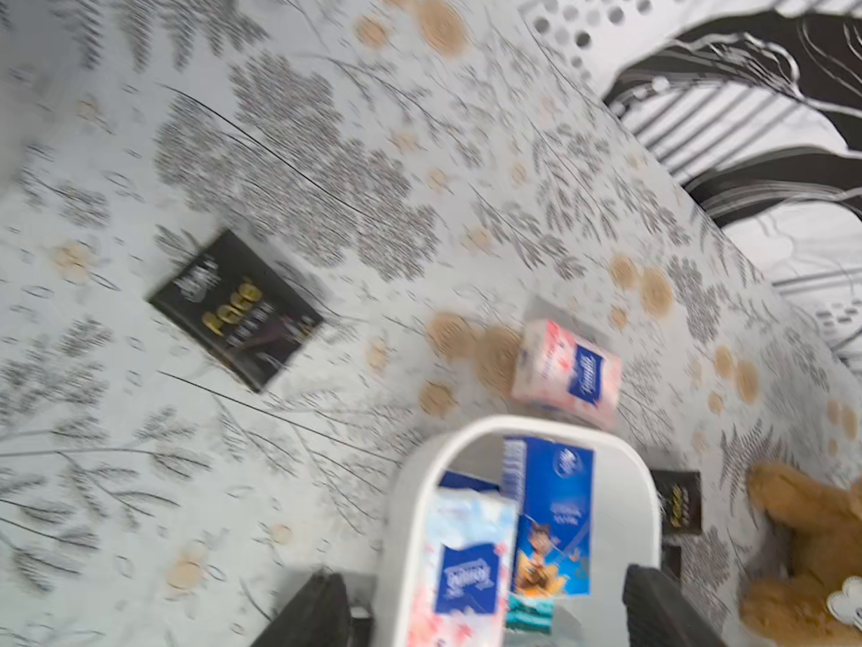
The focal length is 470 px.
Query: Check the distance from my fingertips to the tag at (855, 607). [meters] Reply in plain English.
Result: The distance separating the tag at (855, 607) from the fingertips is 0.436 meters.
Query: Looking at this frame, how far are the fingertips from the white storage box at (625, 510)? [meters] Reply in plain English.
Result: Distance from the fingertips to the white storage box at (625, 510): 0.229 meters.
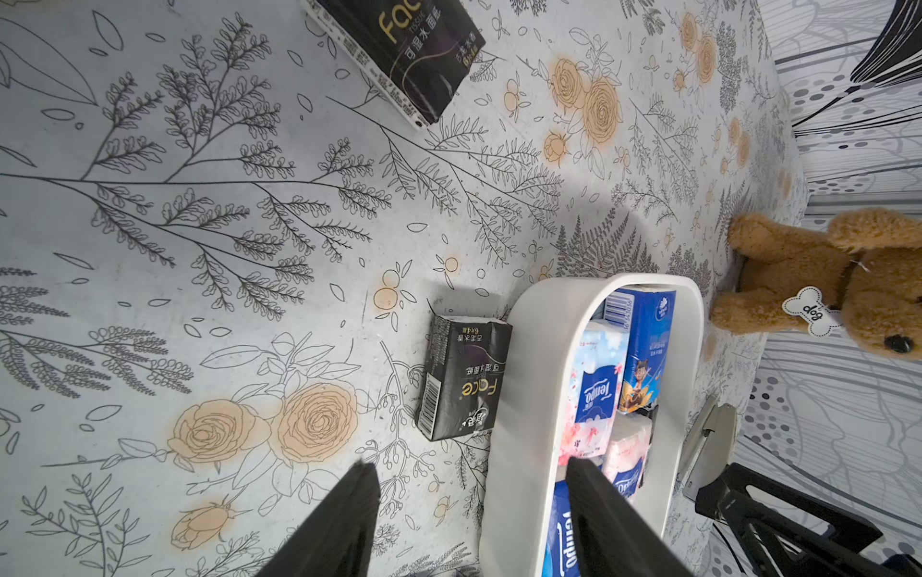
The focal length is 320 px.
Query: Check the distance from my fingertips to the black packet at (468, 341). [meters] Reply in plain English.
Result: The distance separating the black packet at (468, 341) from the fingertips is 0.084 meters.
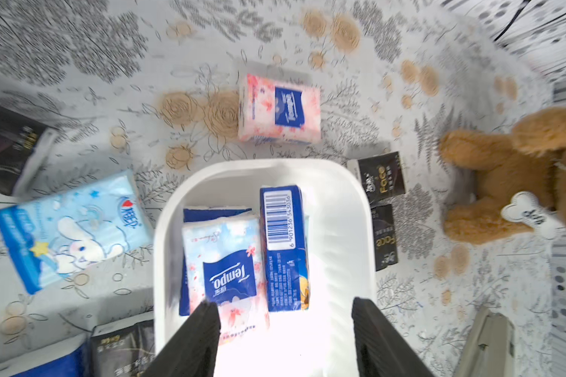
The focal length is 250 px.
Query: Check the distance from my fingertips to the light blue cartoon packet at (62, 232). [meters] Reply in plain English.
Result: The distance separating the light blue cartoon packet at (62, 232) from the fingertips is 0.150 meters.
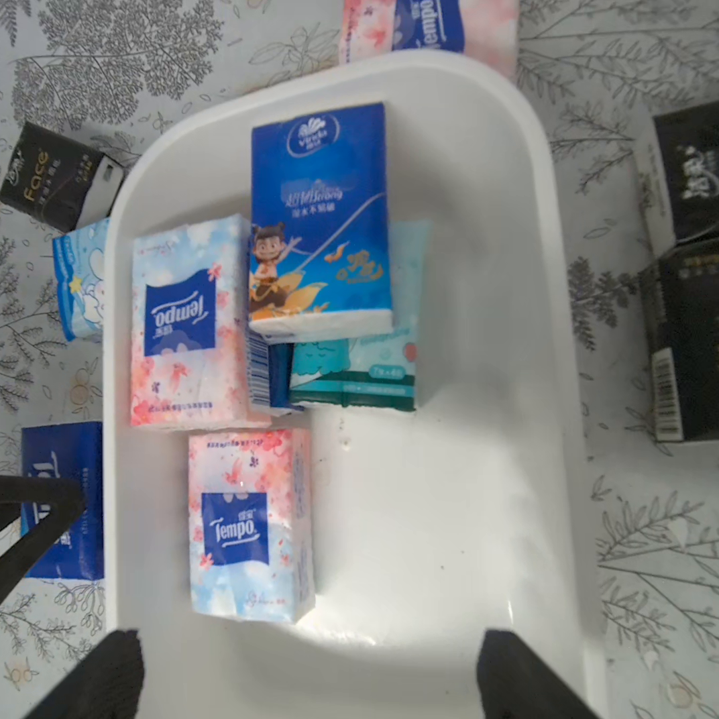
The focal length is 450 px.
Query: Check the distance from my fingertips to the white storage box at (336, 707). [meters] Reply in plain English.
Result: The distance separating the white storage box at (336, 707) from the fingertips is 0.132 meters.
